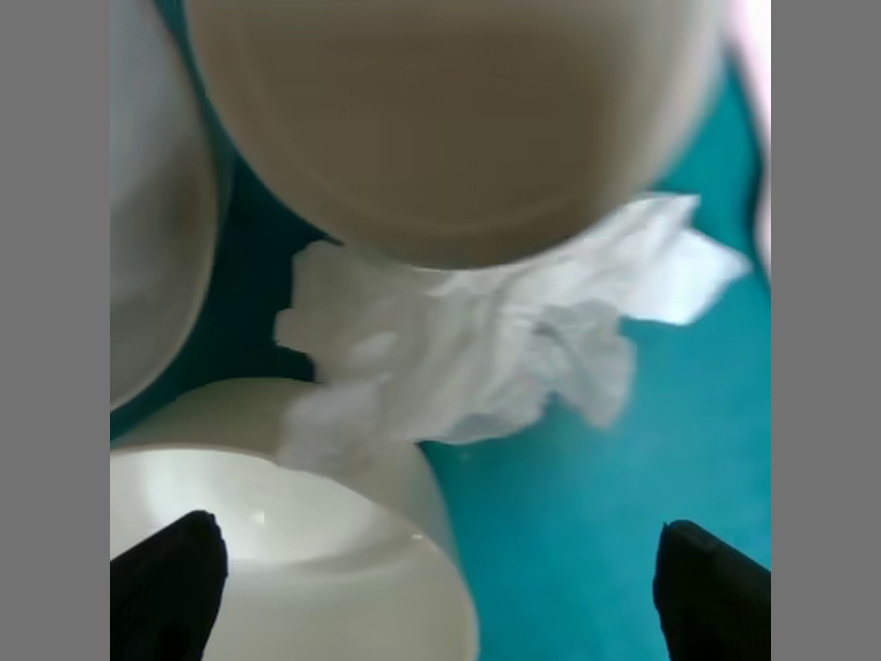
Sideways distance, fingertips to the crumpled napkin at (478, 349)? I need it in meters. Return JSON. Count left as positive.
{"left_m": -0.009}
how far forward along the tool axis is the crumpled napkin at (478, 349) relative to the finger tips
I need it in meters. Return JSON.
{"result_m": 0.048}
